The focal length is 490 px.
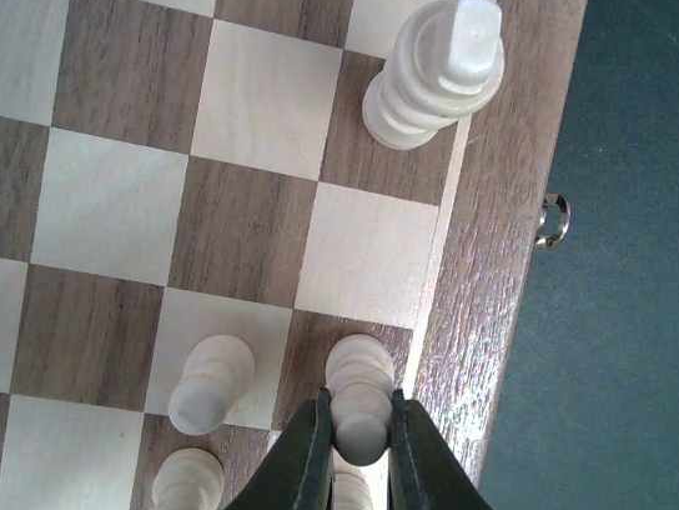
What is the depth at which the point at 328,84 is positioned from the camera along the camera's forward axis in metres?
0.113

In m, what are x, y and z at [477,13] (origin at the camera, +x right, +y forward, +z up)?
(0.017, 0.060, 0.030)

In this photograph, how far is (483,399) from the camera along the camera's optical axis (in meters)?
0.124

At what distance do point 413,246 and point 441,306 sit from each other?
1.7 centimetres

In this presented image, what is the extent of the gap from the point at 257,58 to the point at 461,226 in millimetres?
61

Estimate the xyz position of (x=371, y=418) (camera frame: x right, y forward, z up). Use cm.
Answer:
(0.5, 8.2, -2.7)

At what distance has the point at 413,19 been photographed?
0.069 meters

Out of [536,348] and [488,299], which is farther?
[536,348]

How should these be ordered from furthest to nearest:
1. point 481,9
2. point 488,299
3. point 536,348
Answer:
point 536,348, point 488,299, point 481,9

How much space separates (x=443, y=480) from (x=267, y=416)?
0.068 metres

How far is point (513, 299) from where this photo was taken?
12.2 centimetres

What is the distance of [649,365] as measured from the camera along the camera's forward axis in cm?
15.1

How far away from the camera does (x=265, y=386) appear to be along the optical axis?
4.69 inches

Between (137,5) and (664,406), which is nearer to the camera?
(137,5)

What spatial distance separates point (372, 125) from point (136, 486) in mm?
102

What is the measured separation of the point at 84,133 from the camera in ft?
0.360

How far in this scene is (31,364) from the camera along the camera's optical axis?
114 mm

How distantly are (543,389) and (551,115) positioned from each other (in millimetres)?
83

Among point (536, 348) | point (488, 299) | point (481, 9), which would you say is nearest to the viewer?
point (481, 9)

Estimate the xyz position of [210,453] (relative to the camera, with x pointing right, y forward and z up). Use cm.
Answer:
(-3.1, 12.0, -4.8)

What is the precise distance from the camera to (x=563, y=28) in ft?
0.379

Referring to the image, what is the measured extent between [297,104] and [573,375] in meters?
0.116

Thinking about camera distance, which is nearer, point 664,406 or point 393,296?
point 393,296
